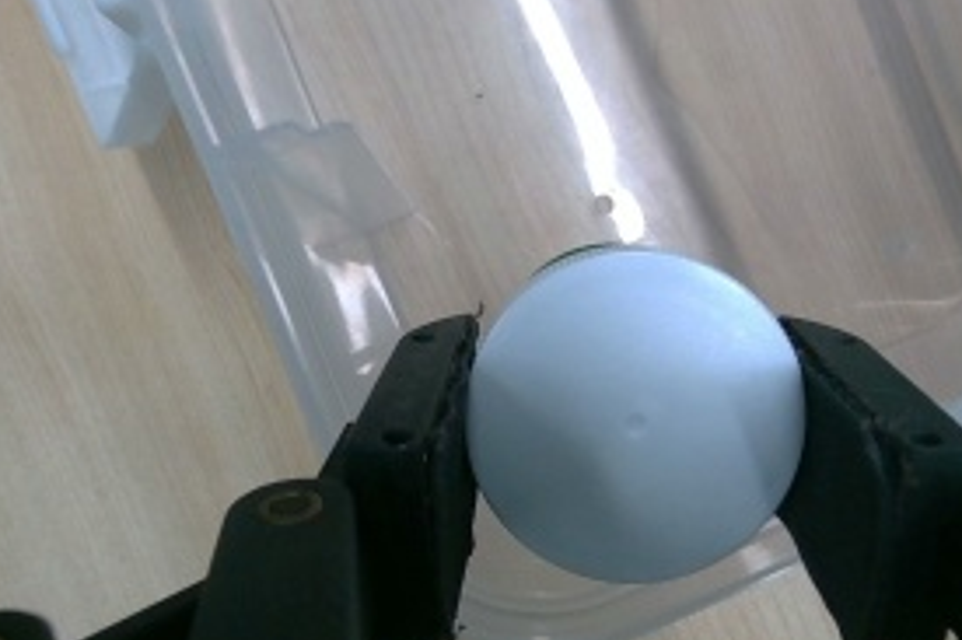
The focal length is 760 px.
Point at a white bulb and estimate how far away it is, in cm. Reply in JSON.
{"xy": [631, 414], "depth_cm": 8.6}
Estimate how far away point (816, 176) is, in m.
0.23
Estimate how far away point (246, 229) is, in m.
0.22
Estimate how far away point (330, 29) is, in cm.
22.2
